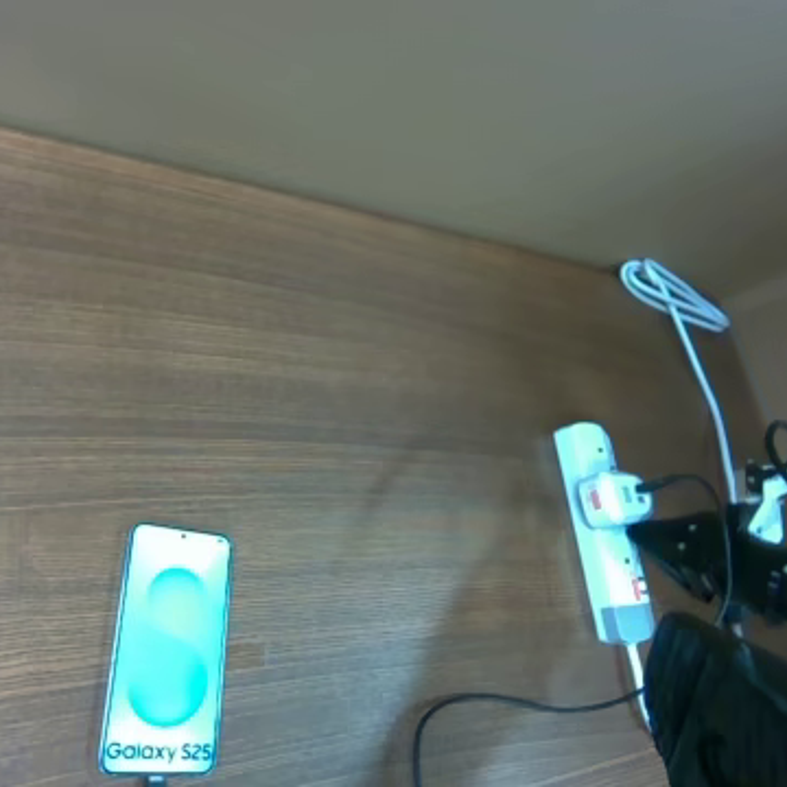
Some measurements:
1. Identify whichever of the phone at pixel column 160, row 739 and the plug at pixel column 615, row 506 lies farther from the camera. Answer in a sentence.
My answer is the plug.
